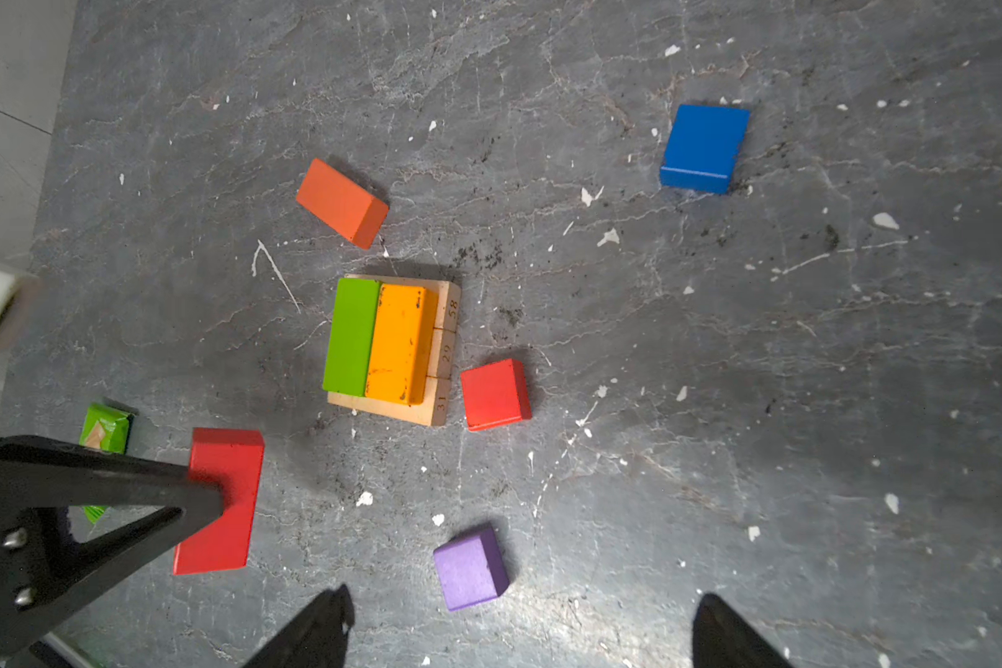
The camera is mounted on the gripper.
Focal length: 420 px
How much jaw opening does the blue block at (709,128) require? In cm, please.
3.0 centimetres.

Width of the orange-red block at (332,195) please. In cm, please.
2.9 centimetres.

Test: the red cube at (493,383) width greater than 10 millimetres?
Yes.

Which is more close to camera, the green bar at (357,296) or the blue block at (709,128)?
The blue block.

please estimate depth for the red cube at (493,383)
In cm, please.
21.1 centimetres.

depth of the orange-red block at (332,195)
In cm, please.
26.1 centimetres.

